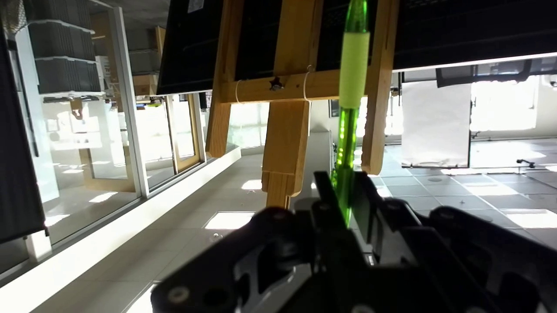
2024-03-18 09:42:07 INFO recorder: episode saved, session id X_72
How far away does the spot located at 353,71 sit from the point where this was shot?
0.14 meters

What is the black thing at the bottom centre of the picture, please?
The robot's gripper

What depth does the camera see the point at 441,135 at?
3.25 meters

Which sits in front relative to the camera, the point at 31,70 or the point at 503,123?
The point at 31,70

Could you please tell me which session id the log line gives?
The session id in the log line is X_72.

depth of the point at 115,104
4.55 meters

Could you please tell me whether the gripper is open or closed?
Closed around a green object

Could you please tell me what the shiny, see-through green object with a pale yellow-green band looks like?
It looks like a slim green tube or stick with a pale band wrapped around it.

